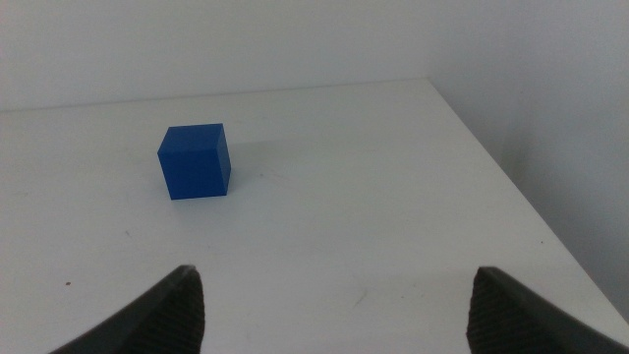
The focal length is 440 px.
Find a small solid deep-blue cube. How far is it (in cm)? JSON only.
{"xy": [193, 153], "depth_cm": 38.7}
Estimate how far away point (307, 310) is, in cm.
29.5
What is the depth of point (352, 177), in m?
0.430
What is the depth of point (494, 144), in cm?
70.7
